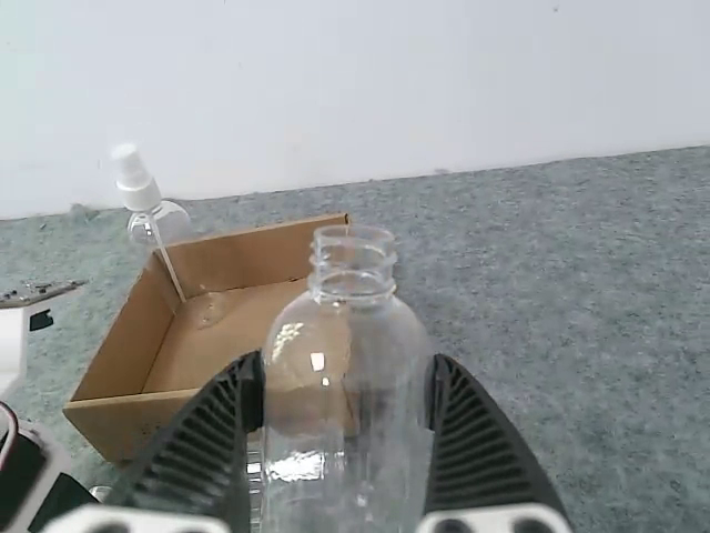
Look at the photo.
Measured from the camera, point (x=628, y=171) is 44 centimeters away.
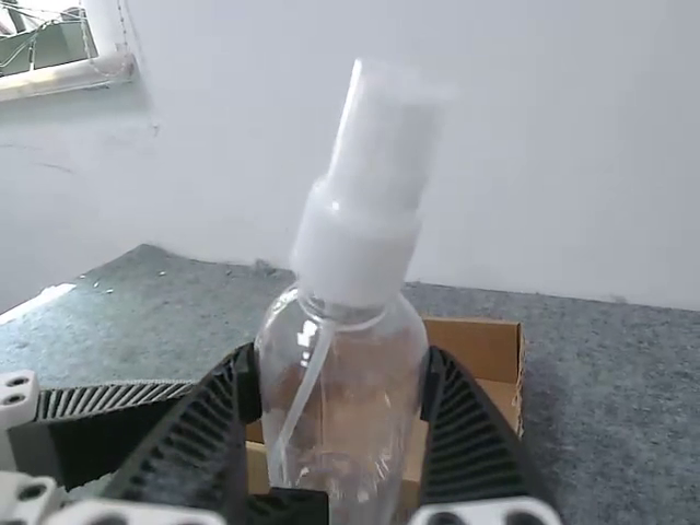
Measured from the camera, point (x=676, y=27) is 36 centimeters away.
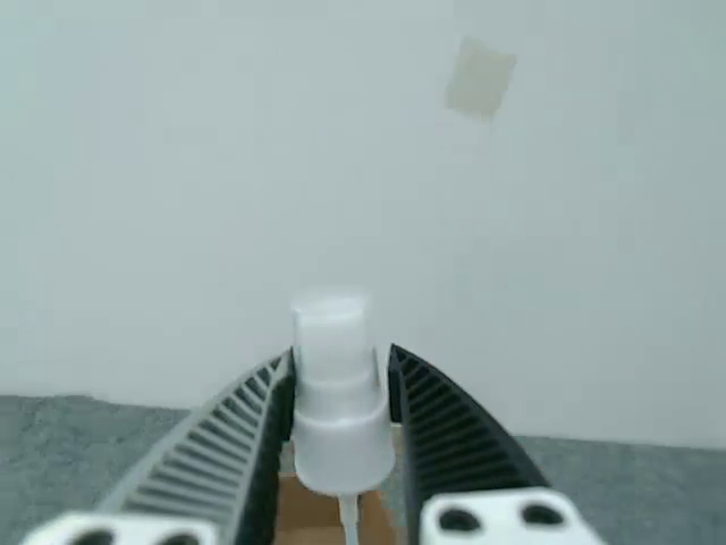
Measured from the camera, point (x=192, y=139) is 44 centimeters away.
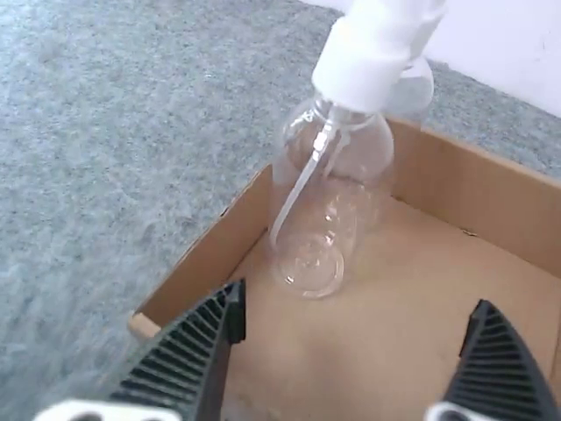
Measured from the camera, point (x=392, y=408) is 17 centimeters away.
